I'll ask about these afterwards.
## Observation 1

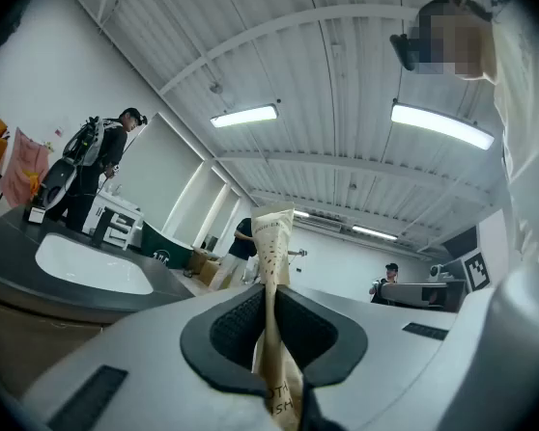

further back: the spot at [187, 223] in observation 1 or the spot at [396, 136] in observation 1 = The spot at [187, 223] in observation 1
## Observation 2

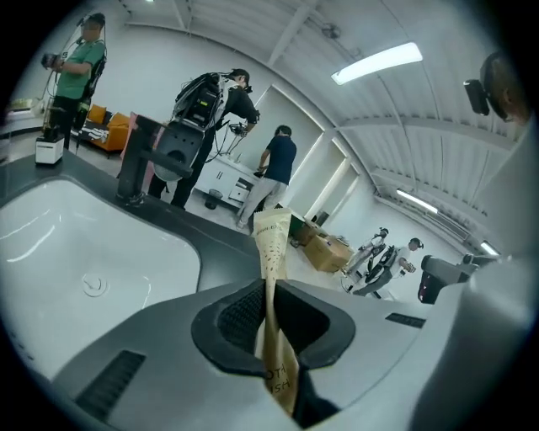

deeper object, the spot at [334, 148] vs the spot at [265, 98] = The spot at [334, 148]
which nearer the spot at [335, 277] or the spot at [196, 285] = The spot at [196, 285]
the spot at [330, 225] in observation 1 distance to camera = 4.31 m
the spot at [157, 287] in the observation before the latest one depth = 0.51 m
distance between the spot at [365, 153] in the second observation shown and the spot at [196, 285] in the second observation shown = 4.10 m
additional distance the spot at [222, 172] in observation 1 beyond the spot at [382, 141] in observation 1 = 2.41 m
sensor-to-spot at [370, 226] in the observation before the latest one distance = 3.70 m
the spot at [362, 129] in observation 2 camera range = 2.07 m
